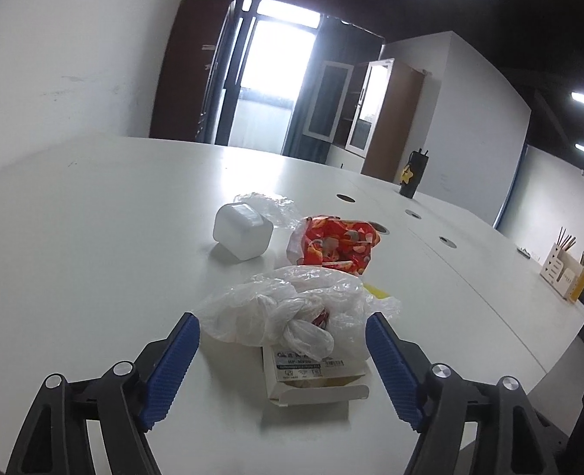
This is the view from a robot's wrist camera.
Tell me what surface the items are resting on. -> They are on a smooth white tabletop in an indoor room.
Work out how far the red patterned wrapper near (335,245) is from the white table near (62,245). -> around 39.3 centimeters
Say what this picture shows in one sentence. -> A dark two-fingered gripper is poised over a small pile of crumpled plastic, a red wrapper and pale box-like items on a white table.
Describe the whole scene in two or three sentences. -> Two dark gripper fingers reach in from the bottom of the view towards a cluster of items, including crumpled clear plastic, a shiny red wrapper and white box-like containers. They lie on a broad white surface with a few dark round holes along its right side. Behind it are a bright window or glass door, dark brown panels and pale walls.
